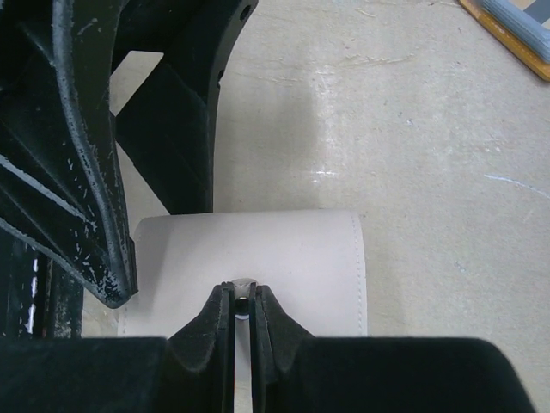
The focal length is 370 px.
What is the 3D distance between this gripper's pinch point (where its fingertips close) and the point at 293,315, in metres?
0.026

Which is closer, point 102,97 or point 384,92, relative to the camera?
point 102,97

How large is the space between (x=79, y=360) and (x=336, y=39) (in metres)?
0.255

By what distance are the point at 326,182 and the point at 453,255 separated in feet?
0.276

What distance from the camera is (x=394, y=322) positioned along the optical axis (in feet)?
0.723

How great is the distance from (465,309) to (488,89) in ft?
0.428

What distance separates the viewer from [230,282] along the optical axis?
0.144 m

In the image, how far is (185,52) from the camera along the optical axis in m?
0.168

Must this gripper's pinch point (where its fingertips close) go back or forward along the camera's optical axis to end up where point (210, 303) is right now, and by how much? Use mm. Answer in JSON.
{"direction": "back", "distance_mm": 37}

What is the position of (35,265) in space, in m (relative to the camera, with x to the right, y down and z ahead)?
(-0.167, 0.041, 0.247)

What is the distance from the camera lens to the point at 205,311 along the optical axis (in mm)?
102

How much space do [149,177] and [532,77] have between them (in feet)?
0.752

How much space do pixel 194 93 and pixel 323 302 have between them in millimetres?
110

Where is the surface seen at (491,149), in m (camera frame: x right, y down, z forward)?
(0.127, -0.034, 0.227)

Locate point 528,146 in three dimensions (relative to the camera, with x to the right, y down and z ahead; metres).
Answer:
(0.147, -0.035, 0.225)

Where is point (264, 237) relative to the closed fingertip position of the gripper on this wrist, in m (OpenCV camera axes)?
(0.007, -0.015, 0.019)

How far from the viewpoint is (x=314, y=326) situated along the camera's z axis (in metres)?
0.153

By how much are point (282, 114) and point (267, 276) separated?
0.408ft

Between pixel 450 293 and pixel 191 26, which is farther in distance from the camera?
pixel 450 293

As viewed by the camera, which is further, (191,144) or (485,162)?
(485,162)

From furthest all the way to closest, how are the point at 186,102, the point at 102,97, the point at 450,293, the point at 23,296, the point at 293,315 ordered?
the point at 23,296 → the point at 450,293 → the point at 186,102 → the point at 293,315 → the point at 102,97

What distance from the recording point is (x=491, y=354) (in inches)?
1.36

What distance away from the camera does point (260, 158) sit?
24.2 centimetres

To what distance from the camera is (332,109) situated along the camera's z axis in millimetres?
241

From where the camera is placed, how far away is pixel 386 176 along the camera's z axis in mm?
232

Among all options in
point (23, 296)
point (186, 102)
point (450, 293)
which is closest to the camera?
point (186, 102)

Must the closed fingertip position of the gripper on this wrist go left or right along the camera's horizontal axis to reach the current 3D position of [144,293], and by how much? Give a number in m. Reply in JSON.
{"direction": "left", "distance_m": 0.043}
